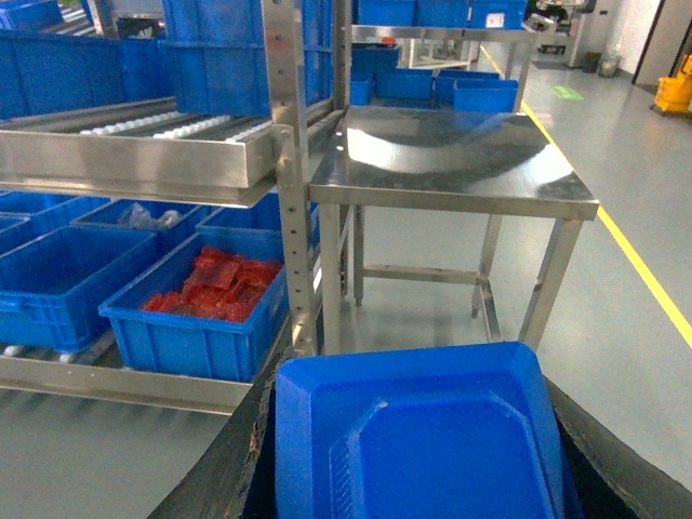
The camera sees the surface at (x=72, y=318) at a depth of 103.1 centimeters.
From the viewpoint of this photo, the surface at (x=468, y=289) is 192.0 centimeters away.
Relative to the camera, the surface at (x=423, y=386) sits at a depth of 6.9 centimeters.
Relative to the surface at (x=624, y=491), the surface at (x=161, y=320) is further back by 86.8 centimeters.
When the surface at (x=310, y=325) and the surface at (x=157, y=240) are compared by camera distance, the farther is the surface at (x=157, y=240).
